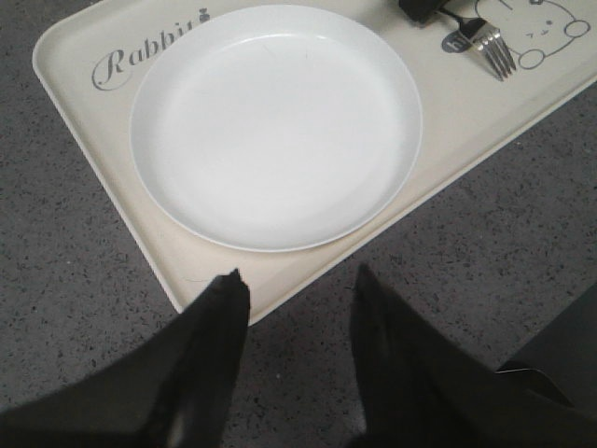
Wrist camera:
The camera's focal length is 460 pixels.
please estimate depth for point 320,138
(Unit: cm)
Around 30.4 centimetres
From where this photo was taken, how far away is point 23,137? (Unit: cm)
Around 31.6 centimetres
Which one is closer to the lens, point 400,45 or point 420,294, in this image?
Point 420,294
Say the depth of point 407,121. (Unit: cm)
Around 29.7 centimetres
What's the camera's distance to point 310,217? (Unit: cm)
Around 28.1 centimetres
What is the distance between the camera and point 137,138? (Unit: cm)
Around 29.0 centimetres
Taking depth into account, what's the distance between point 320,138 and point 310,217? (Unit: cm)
Around 5.8 centimetres
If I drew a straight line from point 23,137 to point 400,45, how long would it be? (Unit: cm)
Around 27.3 centimetres
